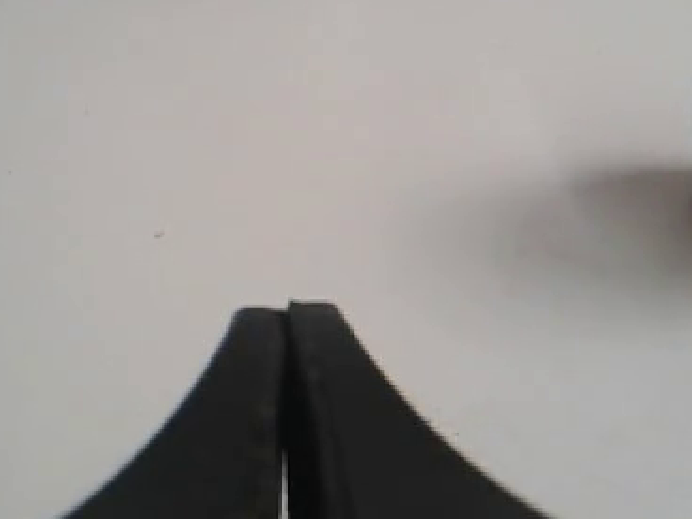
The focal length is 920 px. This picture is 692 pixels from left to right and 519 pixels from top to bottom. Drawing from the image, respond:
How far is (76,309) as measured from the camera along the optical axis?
0.350 metres

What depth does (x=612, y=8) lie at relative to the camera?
569mm

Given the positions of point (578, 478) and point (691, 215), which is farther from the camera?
point (691, 215)

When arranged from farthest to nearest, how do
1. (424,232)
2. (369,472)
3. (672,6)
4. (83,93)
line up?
1. (672,6)
2. (83,93)
3. (424,232)
4. (369,472)

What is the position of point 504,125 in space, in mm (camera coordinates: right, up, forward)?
(78, 67, 460)

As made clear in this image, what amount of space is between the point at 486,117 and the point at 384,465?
15.81 inches

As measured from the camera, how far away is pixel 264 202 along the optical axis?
0.405m

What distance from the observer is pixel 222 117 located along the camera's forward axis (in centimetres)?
46.0

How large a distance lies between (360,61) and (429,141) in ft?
0.291

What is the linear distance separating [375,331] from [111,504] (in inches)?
10.82

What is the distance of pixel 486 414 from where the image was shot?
318 mm

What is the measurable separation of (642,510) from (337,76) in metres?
0.280

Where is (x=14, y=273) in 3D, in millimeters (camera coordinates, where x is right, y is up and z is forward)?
(-133, -6, 365)

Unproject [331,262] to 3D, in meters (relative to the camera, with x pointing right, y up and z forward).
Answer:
(-0.006, -0.001, 0.375)

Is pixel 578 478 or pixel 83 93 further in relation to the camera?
pixel 83 93

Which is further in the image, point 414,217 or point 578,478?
point 414,217

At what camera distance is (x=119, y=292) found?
35.8cm

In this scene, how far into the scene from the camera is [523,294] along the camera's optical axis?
1.196 ft

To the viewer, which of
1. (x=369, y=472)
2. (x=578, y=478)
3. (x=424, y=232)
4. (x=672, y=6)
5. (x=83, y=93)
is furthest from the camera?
(x=672, y=6)

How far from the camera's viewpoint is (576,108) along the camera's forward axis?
18.74 inches

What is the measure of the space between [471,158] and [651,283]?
0.103 metres

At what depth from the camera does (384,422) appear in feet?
0.292
